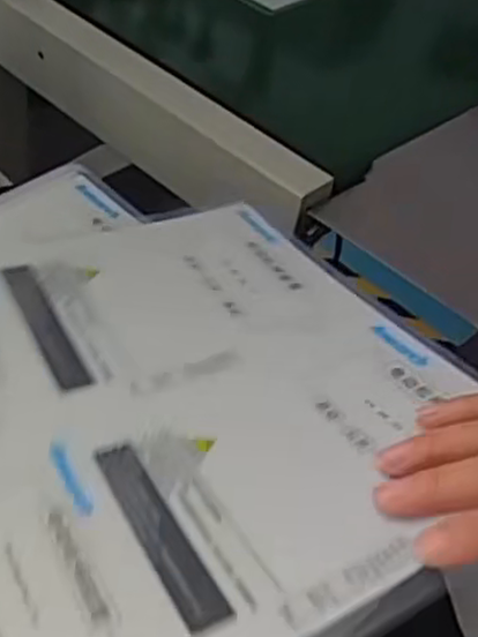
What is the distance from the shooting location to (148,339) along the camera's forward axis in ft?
1.383

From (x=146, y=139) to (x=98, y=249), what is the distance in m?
0.257

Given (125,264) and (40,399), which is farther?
(125,264)

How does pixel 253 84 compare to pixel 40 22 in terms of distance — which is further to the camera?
pixel 253 84

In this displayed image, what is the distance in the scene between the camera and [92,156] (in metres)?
0.785

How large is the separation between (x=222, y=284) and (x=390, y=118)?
72.7 cm

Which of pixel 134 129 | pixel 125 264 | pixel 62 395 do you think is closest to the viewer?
pixel 62 395

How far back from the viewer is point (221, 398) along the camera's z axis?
1.313 feet

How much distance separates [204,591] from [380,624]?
0.218 feet

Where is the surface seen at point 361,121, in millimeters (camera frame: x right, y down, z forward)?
(161, -264, 1113)

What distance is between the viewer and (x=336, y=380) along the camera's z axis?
0.411 m

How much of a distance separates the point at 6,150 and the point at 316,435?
2.673 feet

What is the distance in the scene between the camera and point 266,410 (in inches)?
15.51

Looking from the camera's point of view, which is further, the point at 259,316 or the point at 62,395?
the point at 259,316

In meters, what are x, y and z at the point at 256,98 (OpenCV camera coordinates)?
(0.021, -0.293, 1.086)

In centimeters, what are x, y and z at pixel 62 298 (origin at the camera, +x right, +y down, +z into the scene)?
(-9.8, -1.1, 43.8)

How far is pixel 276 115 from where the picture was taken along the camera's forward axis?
110.6 cm

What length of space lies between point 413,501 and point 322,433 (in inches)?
2.39

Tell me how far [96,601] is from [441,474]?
0.147 m

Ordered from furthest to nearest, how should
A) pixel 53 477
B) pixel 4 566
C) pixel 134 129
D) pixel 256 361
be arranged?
pixel 134 129, pixel 256 361, pixel 53 477, pixel 4 566

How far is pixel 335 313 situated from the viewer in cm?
45.1

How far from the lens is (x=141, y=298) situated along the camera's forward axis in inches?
17.63

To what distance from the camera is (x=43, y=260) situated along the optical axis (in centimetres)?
46.3
